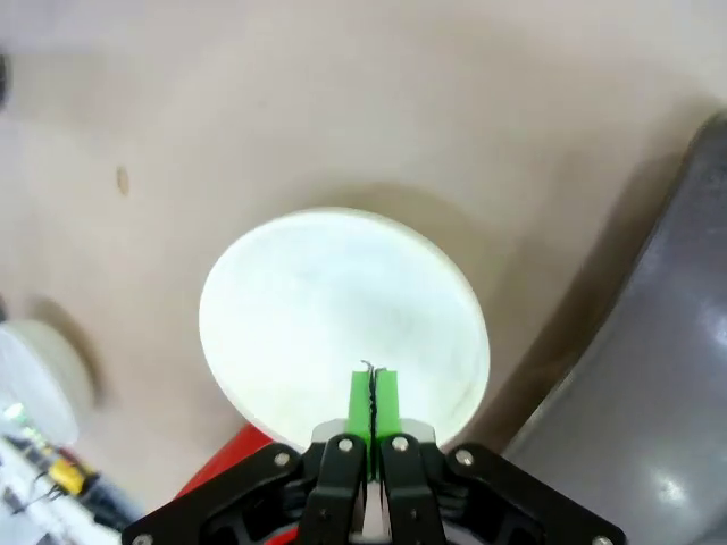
what depth is the spot at 274,391 at
[centimetres] No need to be exact. Digits only.
=> 18
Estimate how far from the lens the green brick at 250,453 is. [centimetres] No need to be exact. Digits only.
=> not in frame
